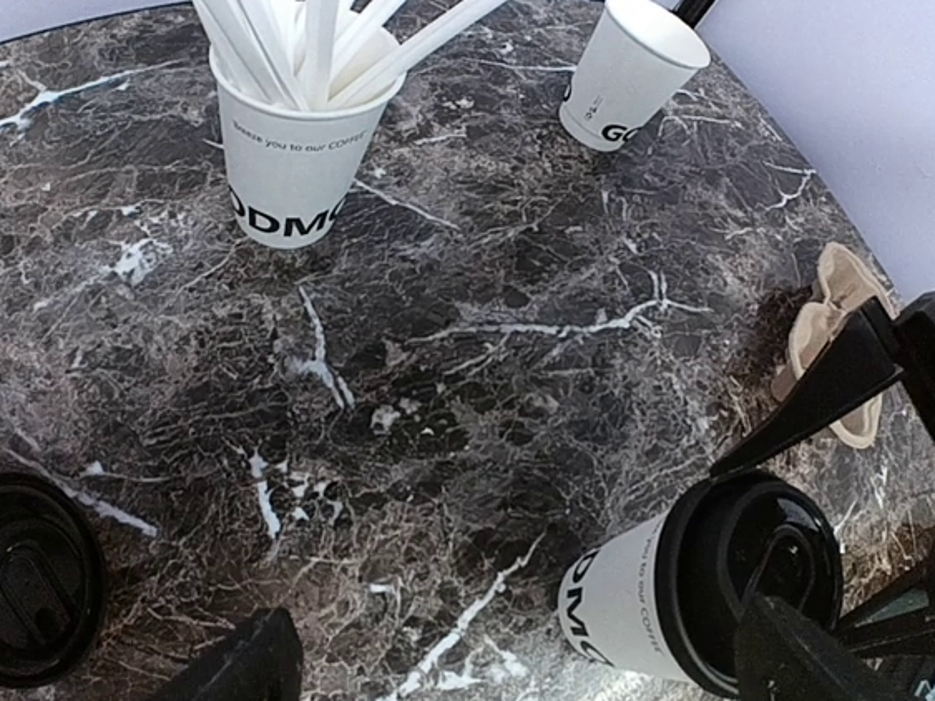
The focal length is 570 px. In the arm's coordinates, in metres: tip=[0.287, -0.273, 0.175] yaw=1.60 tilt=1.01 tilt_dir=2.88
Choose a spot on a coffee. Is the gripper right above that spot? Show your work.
Coffee: at (623, 613)
Spot straight below the gripper: (368, 637)
Gap right in the picture: about 0.082 m
Gap up in the picture: about 0.009 m
Picture right, in the arm's axes = (cos(yaw), sin(yaw)) = (cos(1.60), sin(1.60)) = (-0.029, 1.000)
Picture up, in the arm's axes = (-sin(yaw), cos(yaw)) = (-1.000, -0.029)
Move = gap right * picture right + gap up * picture up = 0.082 * (-0.029, 1.000) + 0.009 * (-1.000, -0.029) = (-0.011, 0.082) m
New position = tip + move = (0.287, -0.273) + (-0.011, 0.082) = (0.276, -0.191) m
Length of the move = sqrt((-0.011)^2 + 0.082^2) = 0.083 m
Lined up (within 0.02 m)? 0.083 >= 0.02, so no
